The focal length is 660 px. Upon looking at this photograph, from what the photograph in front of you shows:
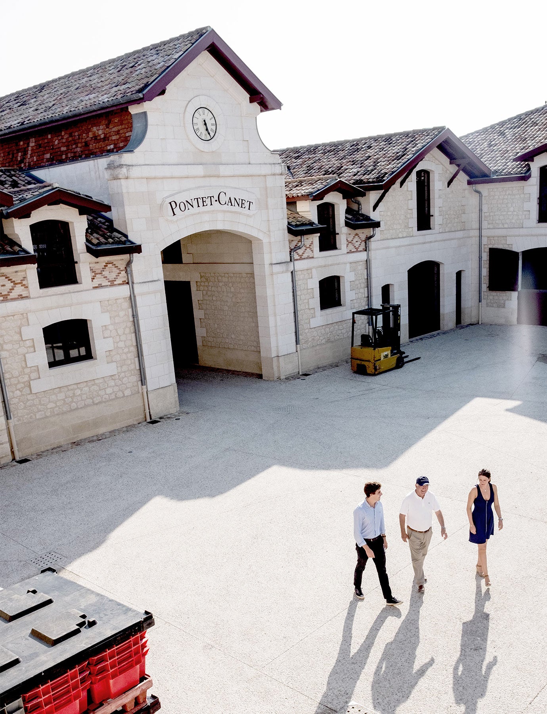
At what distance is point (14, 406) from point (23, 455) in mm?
1116

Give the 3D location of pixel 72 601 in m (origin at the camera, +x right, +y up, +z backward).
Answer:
(-1.78, -2.17, -5.89)

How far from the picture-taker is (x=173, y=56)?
15734 mm

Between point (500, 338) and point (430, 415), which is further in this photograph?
point (500, 338)

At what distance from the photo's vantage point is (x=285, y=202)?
18750mm

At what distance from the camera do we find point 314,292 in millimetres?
20156

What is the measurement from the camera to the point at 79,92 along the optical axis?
17.9 m

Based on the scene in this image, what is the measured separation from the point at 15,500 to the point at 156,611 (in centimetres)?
496

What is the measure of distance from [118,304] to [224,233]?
5333mm

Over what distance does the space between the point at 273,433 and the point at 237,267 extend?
653 cm

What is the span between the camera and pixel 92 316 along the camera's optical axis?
14883 millimetres

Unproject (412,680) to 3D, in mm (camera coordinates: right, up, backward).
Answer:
(1427, -3314, -6793)

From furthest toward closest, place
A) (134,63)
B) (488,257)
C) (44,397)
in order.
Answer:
(488,257)
(134,63)
(44,397)

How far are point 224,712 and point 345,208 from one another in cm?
1706

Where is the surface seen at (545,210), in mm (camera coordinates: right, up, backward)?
(9839, 5296, -23984)

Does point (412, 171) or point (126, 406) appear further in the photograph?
point (412, 171)

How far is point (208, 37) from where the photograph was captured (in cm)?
1585

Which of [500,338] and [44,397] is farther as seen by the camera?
[500,338]

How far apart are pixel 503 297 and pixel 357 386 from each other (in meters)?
10.5

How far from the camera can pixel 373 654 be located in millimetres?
7262

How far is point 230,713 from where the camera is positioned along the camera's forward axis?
6551 millimetres

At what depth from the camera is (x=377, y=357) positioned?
19.2 metres

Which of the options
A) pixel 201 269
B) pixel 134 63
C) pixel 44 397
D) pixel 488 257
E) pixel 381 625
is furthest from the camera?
pixel 488 257
